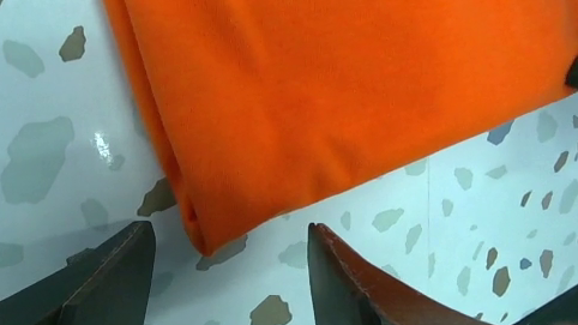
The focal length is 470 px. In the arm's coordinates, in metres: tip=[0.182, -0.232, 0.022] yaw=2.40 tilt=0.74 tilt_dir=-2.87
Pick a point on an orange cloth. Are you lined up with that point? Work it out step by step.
Orange cloth: at (314, 40)
Where the gripper would land, going straight down: (228, 232)
Offset right in the picture ~ 0.029 m
Offset up in the picture ~ 0.059 m
Picture right, in the arm's axes = (cos(yaw), sin(yaw)) = (cos(2.40), sin(2.40)) = (-0.737, 0.675)
Picture up, in the arm's axes = (-sin(yaw), cos(yaw)) = (-0.675, -0.737)
Move = offset right * picture right + offset up * picture up = 0.029 * (-0.737, 0.675) + 0.059 * (-0.675, -0.737) = (-0.061, -0.024) m
Target = tip + move = (0.182, -0.232) + (-0.061, -0.024) = (0.121, -0.256) m
Length of the move = sqrt((-0.061)**2 + (-0.024)**2) = 0.066 m
Lined up (within 0.02 m)? 0.066 >= 0.02, so no
